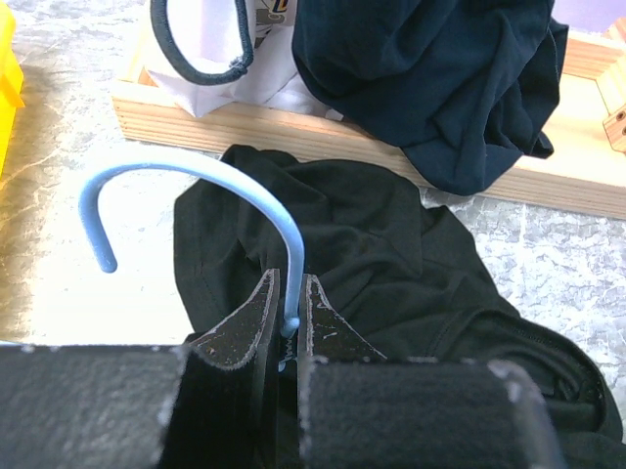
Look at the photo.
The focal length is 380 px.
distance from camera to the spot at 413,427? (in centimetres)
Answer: 3.0
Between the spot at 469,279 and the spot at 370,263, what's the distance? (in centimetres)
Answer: 8.2
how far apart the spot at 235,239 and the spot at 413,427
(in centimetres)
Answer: 28.1
